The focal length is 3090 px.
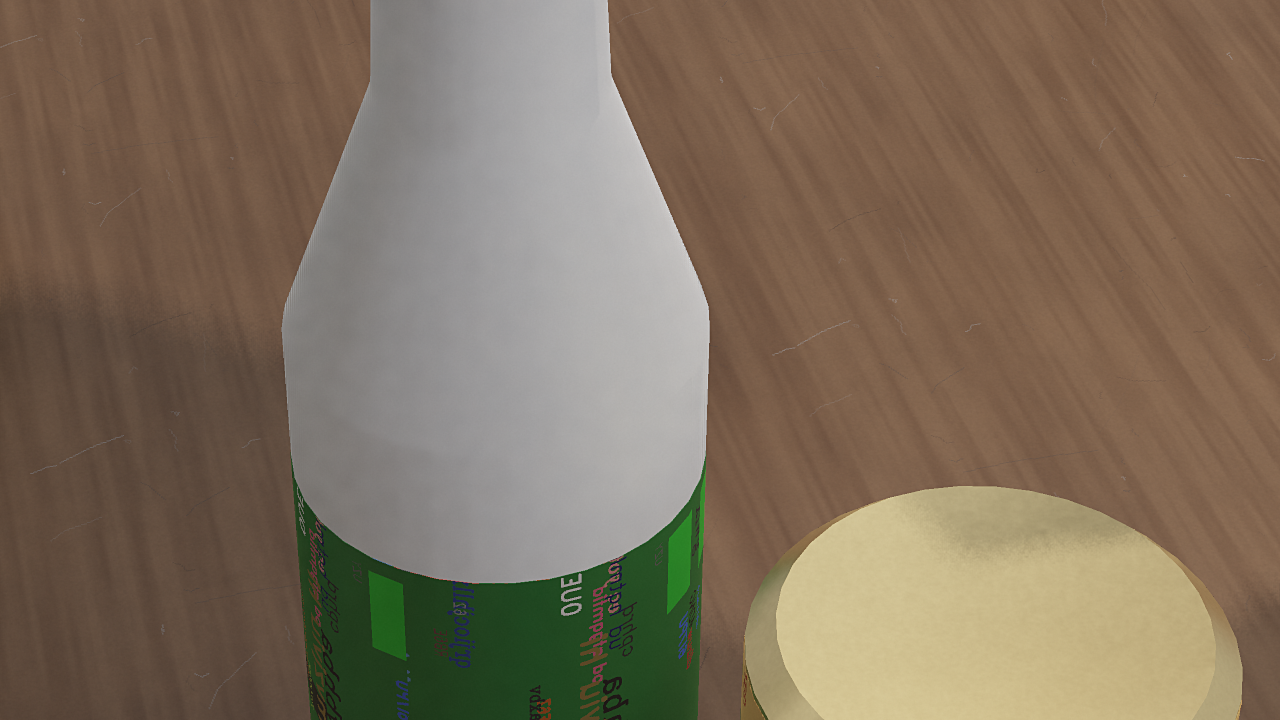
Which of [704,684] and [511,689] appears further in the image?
[704,684]

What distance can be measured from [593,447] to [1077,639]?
2.71 inches

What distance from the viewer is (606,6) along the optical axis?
1.313 ft

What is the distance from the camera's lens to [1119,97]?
2.392ft

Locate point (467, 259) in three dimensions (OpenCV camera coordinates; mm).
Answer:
(-22, -13, 402)

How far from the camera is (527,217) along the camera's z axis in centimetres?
40.1

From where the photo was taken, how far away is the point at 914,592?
41.4 centimetres

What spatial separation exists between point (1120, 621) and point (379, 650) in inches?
4.14

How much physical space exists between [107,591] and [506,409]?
8.06 inches

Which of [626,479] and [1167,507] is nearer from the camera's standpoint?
[626,479]

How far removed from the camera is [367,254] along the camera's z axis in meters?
0.409

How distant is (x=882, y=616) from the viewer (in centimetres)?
41.1

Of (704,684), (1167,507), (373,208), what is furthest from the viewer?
(1167,507)

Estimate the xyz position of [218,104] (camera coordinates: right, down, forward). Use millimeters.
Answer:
(-98, -60, 722)

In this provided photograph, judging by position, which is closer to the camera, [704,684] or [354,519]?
[354,519]

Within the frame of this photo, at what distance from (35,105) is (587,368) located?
0.344 metres

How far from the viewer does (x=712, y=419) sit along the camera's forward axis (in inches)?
24.96

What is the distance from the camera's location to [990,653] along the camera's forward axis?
0.405 meters

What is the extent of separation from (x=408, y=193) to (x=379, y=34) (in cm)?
2.1

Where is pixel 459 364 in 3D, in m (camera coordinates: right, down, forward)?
(-0.024, 0.001, 0.407)

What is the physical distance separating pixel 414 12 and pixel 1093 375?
29.0 centimetres

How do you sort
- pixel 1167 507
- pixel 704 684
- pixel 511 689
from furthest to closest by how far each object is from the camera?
pixel 1167 507 > pixel 704 684 > pixel 511 689

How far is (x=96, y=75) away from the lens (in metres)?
0.731
